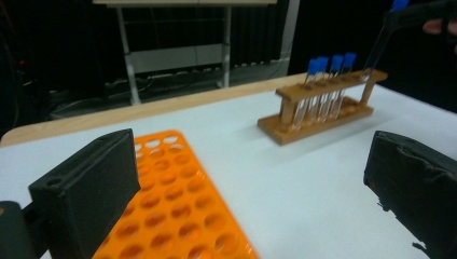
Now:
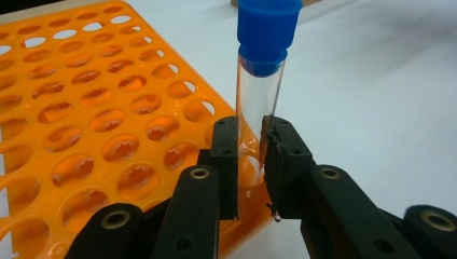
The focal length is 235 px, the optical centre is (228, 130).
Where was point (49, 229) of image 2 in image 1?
out of view
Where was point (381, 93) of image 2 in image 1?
[377, 229]
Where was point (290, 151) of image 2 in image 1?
out of view
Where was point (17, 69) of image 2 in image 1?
hidden
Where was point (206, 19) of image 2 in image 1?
[236, 139]
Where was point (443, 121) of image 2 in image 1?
out of view
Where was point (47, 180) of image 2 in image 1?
out of view
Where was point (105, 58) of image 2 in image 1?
[163, 185]
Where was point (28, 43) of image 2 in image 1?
hidden
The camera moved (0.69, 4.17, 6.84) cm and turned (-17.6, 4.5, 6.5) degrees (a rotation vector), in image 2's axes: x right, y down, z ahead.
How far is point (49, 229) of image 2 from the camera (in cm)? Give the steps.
Same point in image 1: out of view, so can't triangulate
Depth ≈ 9.1 cm
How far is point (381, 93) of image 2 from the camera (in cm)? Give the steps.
Same point in image 1: (377, 229)
Lens distortion: small
Without the rotation = (377, 229) rotated by (17.6, -4.5, -6.5) degrees = (349, 135)
Parallax in y = 135 - 93 = 42 px
Pixels from centre = 135 - 130 = 5 px
Depth = (focal length * move down - pixels from centre * move ahead) / parallax = (235 * 4.17 - 5 * 6.84) / 42 = (979.95 - 34.2) / 42 = 945.75 / 42 = 22.5 cm
